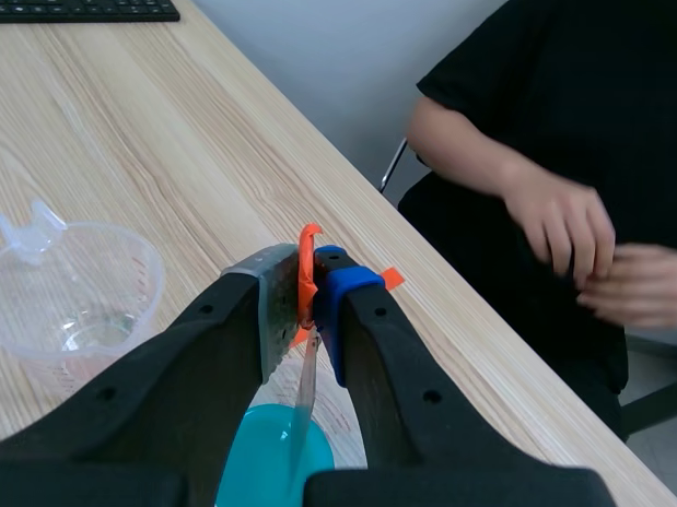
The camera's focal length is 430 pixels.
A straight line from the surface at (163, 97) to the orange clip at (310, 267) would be 47 cm long.
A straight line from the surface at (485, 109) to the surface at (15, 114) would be 55 cm long.
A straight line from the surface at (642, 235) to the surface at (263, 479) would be 53 cm long.
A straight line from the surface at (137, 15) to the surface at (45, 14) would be 11 cm long.
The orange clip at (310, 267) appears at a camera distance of 12 cm.
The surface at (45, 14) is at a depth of 52 cm.
